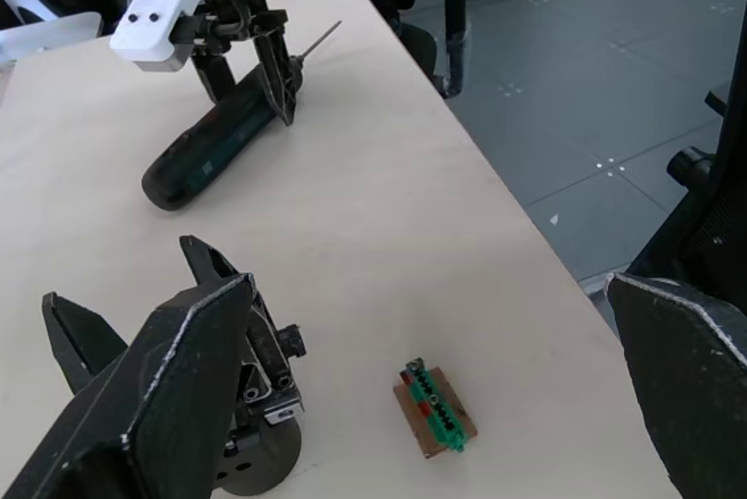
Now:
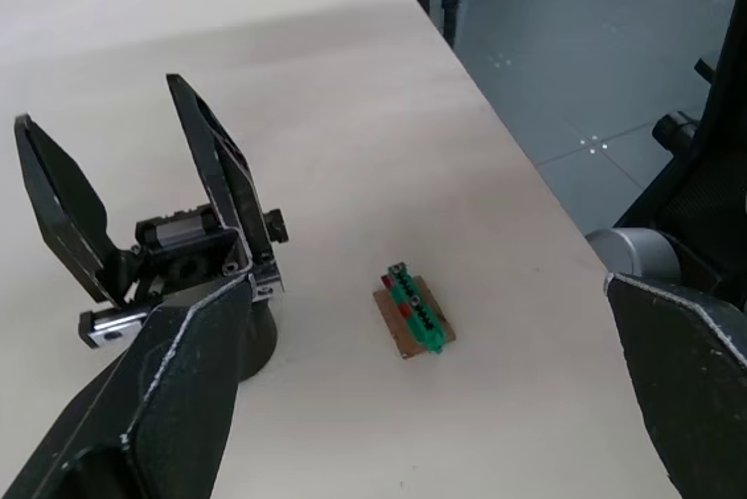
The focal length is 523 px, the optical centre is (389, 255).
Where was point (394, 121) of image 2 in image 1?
[404, 200]
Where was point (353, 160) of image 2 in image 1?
[367, 245]
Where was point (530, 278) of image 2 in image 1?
[548, 363]
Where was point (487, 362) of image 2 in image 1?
[509, 457]
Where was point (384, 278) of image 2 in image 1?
[402, 374]
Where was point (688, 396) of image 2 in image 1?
on the gripper
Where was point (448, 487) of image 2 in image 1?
out of view
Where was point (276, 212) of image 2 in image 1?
[293, 328]
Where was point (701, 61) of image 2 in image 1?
[711, 94]
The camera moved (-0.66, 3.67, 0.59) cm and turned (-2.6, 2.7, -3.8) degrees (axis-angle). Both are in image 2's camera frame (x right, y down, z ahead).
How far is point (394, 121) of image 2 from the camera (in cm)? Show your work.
Same point in image 1: (404, 200)
Lens distortion: small
Corrected for the turn = (404, 200) rotated by (2.6, -2.7, 3.8) degrees = (384, 176)
Shift in y = 176 - 121 = 55 px
Pixels from centre = 176 - 255 = -79 px
Depth = (focal length * move down - pixels from centre * move ahead) / shift = (523 * 3.67 - (-79) * 0.59) / 55 = (1919.41 - (-46.61)) / 55 = 1966.02 / 55 = 35.7 cm
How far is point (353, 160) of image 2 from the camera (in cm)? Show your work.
Same point in image 1: (367, 245)
Lens distortion: small
Corrected for the turn = (367, 245) rotated by (2.6, -2.7, 3.8) degrees = (344, 219)
Shift in y = 219 - 160 = 59 px
Pixels from centre = 219 - 255 = -36 px
Depth = (focal length * move down - pixels from centre * move ahead) / shift = (523 * 3.67 - (-36) * 0.59) / 59 = (1919.41 - (-21.24)) / 59 = 1940.65 / 59 = 32.9 cm
